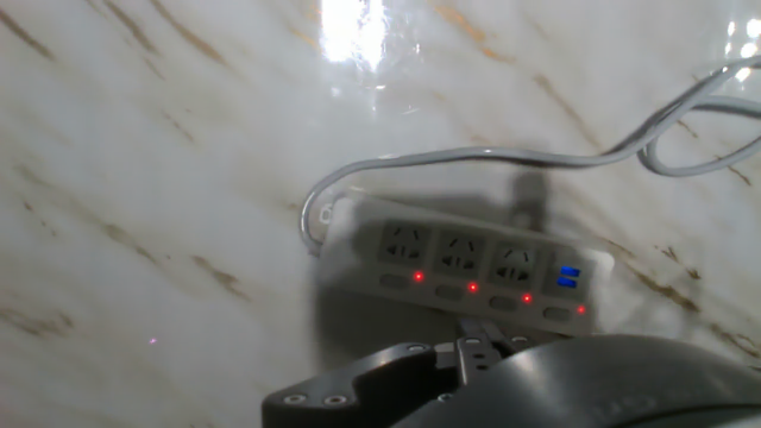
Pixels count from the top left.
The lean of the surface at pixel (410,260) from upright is 89°.
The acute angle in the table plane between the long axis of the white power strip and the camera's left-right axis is 12°.
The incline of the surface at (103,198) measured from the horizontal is 0°.
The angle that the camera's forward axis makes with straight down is 11°.
